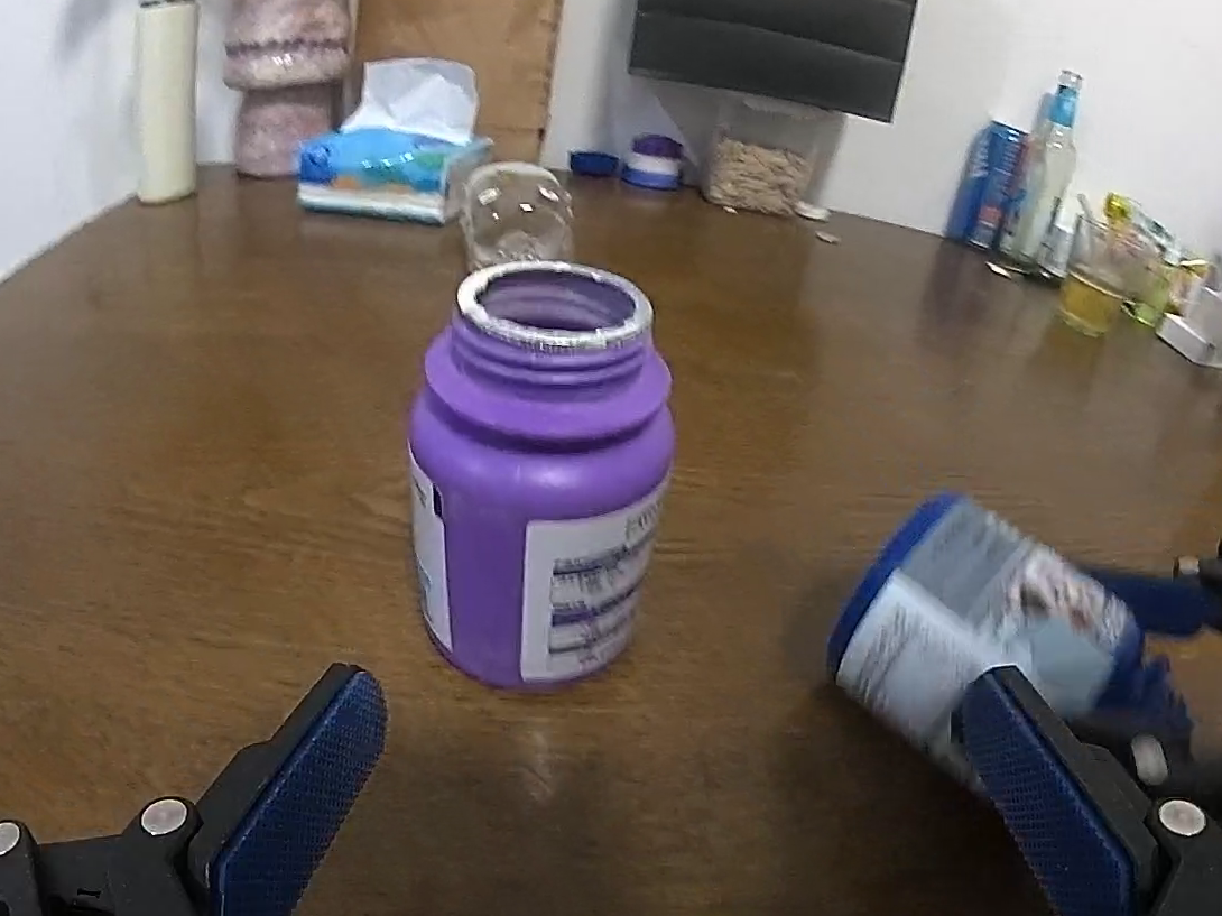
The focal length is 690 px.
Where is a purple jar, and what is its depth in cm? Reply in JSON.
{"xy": [538, 417], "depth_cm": 13.4}
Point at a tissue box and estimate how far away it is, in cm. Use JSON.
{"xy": [376, 174], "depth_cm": 44.7}
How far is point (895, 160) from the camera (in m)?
0.73
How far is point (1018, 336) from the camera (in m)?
0.52
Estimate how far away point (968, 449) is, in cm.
33.5
